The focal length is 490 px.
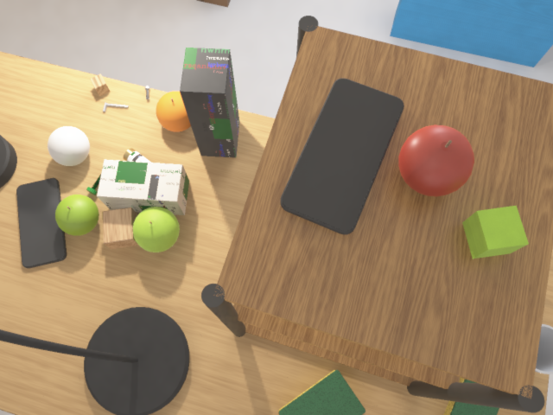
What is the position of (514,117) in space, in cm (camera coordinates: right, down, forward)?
(24.3, -9.2, 51.1)

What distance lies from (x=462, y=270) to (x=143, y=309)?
521 millimetres

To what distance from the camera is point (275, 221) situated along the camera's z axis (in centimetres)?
47.4

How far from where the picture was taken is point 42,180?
87.3 cm

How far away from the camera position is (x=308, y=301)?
0.450 m

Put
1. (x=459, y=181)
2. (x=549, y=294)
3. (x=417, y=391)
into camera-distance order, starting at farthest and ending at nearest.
(x=549, y=294) → (x=417, y=391) → (x=459, y=181)

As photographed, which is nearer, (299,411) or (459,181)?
(459,181)

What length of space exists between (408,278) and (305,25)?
11.65 inches

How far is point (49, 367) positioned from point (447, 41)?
1.891 metres

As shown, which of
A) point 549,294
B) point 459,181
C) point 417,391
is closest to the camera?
point 459,181

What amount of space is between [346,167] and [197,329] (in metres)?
0.442

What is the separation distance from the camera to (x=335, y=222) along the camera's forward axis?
46.5 centimetres

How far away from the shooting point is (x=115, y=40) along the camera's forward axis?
2.092 metres

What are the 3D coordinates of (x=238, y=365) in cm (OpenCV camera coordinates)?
(-6.0, 25.1, 78.2)

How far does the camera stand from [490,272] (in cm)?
45.9

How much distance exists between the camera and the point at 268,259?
46.2 cm

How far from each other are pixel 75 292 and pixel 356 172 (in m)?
0.562

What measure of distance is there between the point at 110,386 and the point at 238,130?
48.8cm

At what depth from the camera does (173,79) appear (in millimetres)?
2030

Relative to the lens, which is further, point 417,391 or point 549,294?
point 549,294

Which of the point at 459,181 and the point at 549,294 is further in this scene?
the point at 549,294

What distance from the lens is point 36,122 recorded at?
92.0 centimetres

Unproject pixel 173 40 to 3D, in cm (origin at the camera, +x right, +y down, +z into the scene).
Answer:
(-44.2, -71.5, 209.3)
